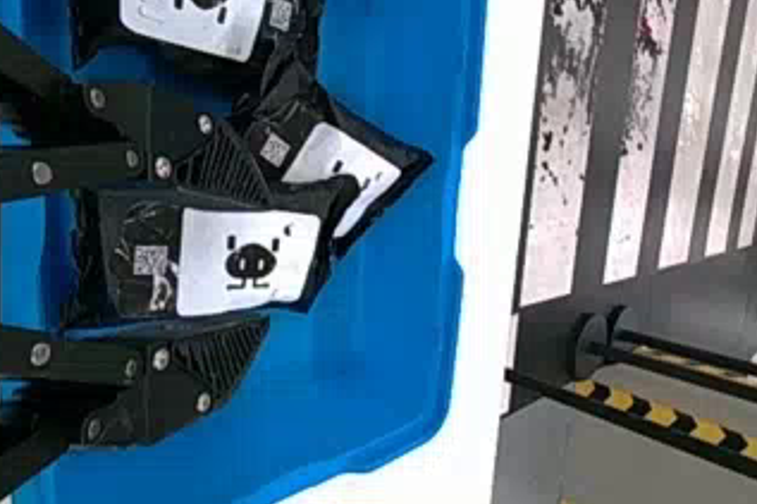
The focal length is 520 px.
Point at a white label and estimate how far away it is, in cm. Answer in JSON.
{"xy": [247, 252], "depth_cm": 25.2}
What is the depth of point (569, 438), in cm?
251.9
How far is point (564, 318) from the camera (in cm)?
229.0
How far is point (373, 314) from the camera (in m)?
0.37
